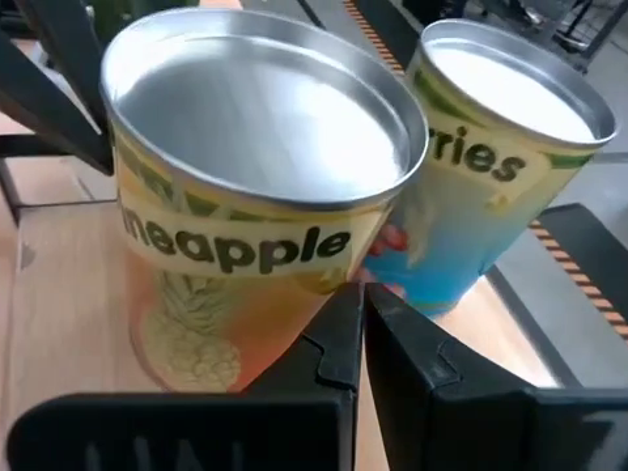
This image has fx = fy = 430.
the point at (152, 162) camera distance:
3.4 in
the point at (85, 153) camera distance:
4.6 in
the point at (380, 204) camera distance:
3.7 in
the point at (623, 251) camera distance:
75.0 in
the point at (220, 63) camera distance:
4.4 in
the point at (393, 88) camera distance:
4.6 in
